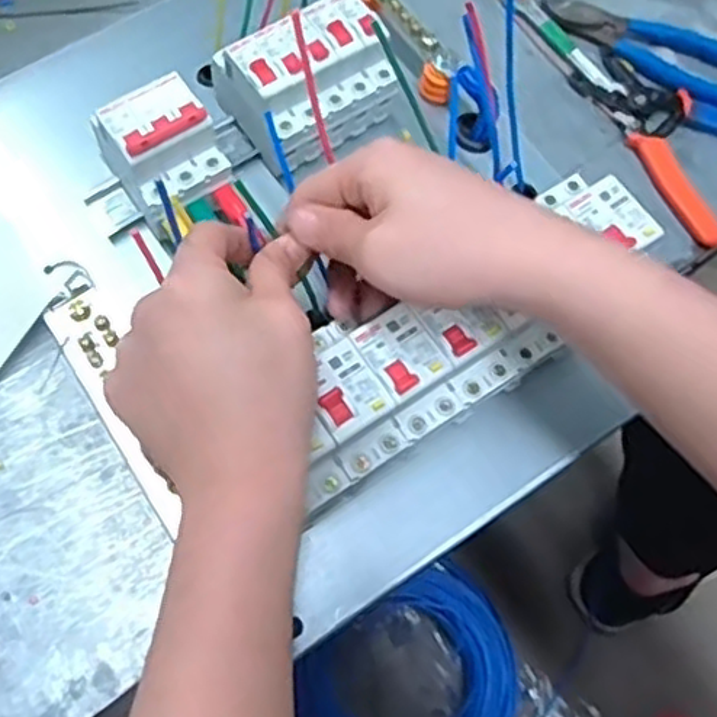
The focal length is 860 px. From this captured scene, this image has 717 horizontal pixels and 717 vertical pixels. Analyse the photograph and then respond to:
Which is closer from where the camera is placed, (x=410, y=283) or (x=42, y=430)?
(x=410, y=283)

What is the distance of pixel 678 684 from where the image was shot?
92.5cm

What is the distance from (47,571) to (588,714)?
2.119 feet

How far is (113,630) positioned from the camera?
455 millimetres

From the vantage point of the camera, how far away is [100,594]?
1.516 ft

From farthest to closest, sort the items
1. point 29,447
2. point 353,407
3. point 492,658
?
point 492,658 > point 29,447 > point 353,407

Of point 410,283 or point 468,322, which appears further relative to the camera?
point 468,322

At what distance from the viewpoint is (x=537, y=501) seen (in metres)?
0.953

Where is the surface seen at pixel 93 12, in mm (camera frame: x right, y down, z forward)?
(-195, -255, 597)

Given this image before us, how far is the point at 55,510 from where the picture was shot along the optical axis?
47.6 centimetres

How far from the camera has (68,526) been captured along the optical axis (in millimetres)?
474

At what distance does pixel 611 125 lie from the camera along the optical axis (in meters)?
0.609

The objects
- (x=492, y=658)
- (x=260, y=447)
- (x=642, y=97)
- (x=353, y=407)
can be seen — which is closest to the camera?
(x=260, y=447)

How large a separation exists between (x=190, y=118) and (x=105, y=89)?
13.5 cm

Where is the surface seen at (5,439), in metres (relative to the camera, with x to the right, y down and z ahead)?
(-0.205, 0.046, 0.484)

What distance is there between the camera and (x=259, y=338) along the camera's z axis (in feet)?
1.210

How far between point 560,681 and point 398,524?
519 millimetres

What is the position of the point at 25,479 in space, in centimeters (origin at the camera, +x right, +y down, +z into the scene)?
(-19.0, 6.9, 47.9)

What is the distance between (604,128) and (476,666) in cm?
54.6

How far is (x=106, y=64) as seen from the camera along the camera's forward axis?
0.569m

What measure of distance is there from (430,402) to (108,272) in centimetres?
20.8

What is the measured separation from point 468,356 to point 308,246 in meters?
0.098
